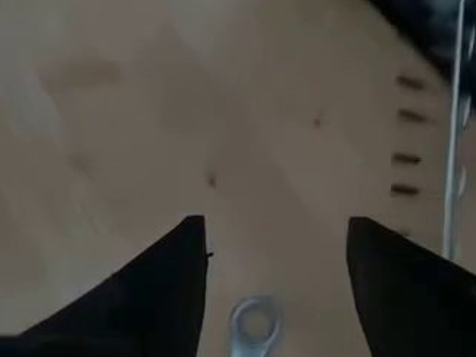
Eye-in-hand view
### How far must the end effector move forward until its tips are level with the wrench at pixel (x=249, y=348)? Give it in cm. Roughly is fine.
7 cm.

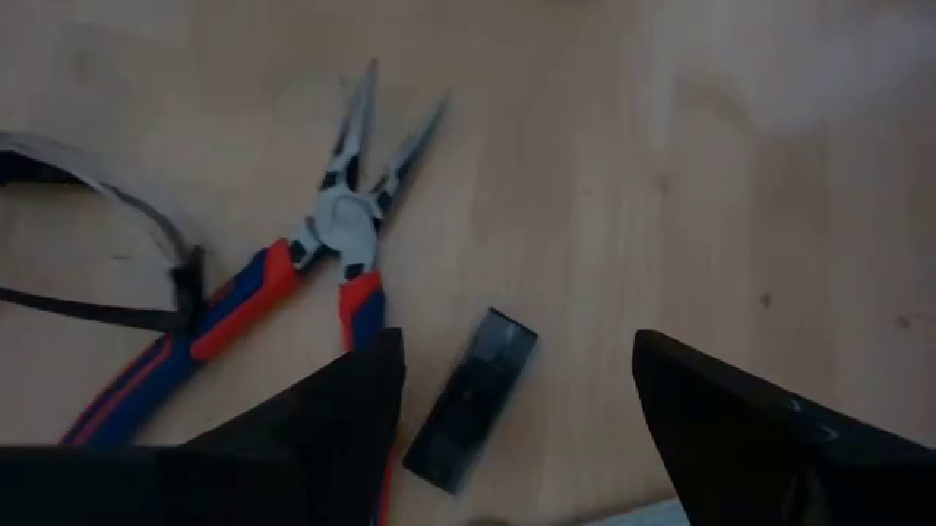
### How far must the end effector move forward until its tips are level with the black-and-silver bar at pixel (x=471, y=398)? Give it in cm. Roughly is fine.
5 cm.

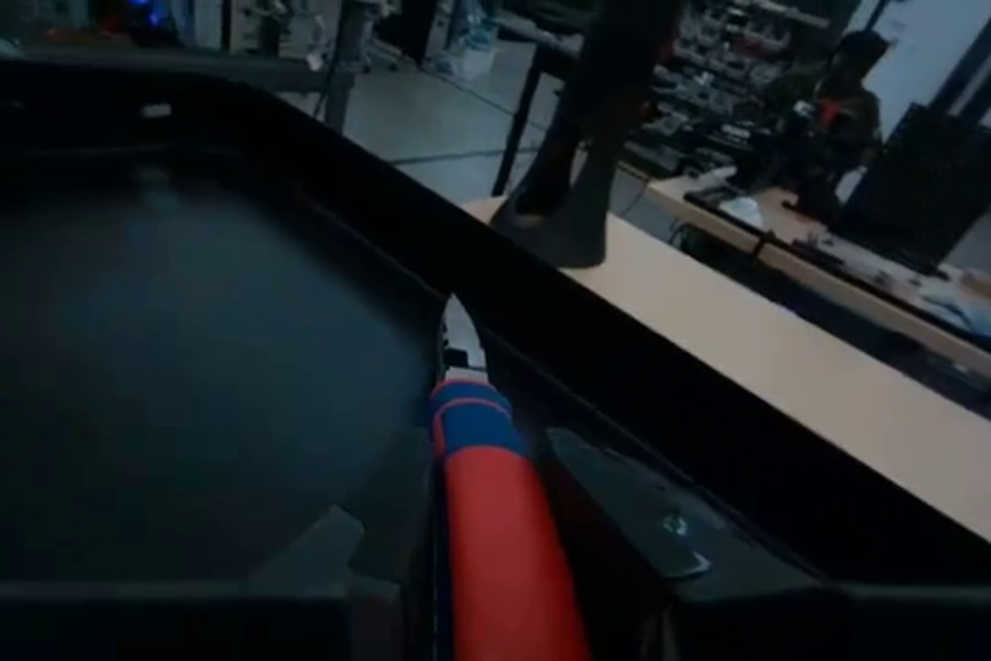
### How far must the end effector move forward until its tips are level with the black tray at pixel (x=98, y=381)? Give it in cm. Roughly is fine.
7 cm.

